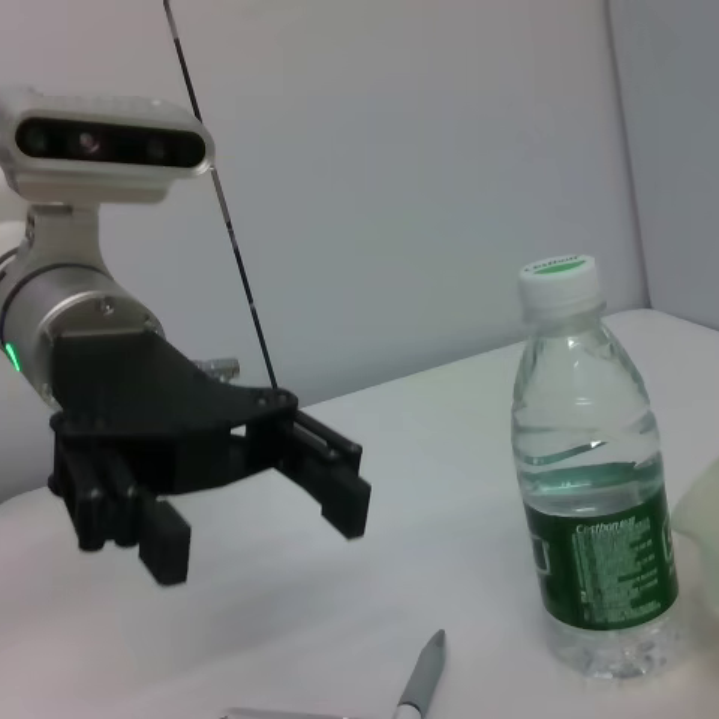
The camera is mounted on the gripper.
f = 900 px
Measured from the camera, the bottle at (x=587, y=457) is 35.5 cm away.
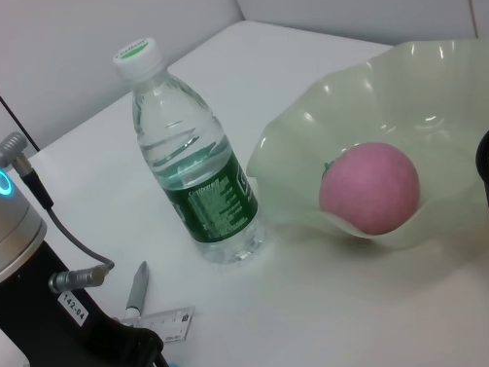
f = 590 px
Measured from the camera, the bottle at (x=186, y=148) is 40.0 cm away.
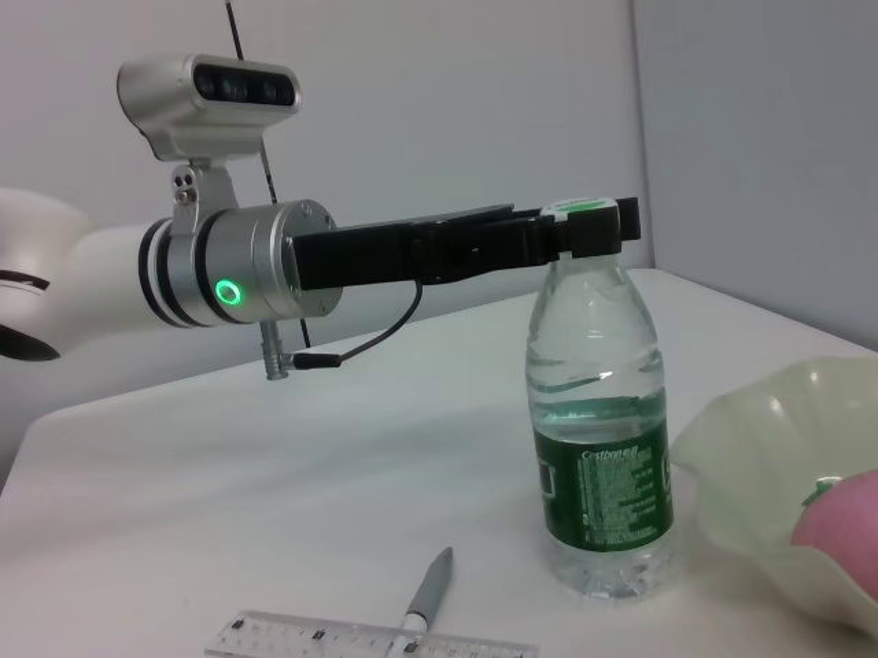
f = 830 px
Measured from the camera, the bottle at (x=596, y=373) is 34.5 cm away.
